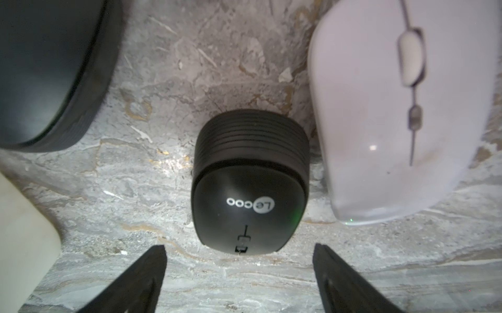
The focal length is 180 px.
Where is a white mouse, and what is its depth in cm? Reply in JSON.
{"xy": [394, 122], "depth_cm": 6.2}
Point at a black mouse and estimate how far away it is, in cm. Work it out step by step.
Pixel: (249, 194)
Edges: (192, 179), (308, 185)
Size in the image = √((308 − 192)² + (185 − 179)²) = 116 px
Real size ≈ 5.3 cm
Distance from the camera = focal length × real size ÷ size in the image = 180 × 5.3 ÷ 116 = 8.2 cm
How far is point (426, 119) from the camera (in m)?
0.061
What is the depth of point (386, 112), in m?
0.061
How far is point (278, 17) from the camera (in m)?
0.070
